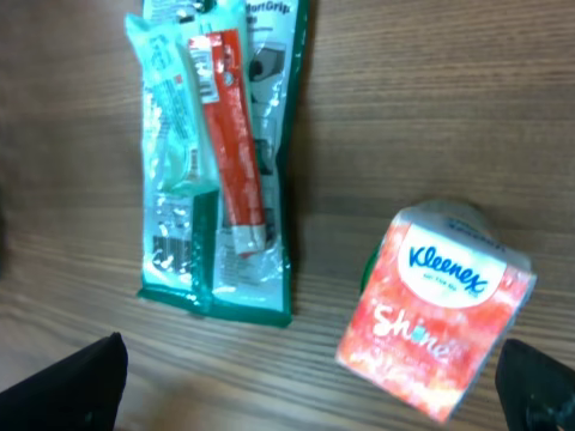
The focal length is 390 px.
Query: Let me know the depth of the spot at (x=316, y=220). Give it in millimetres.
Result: 281 millimetres
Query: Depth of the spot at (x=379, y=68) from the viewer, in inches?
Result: 9.5 inches
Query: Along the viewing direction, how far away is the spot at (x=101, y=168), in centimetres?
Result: 36.5 centimetres
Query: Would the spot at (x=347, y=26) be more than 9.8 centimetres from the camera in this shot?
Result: yes
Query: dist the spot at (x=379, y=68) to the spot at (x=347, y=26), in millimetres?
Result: 34 millimetres
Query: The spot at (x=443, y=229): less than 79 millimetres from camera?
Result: no
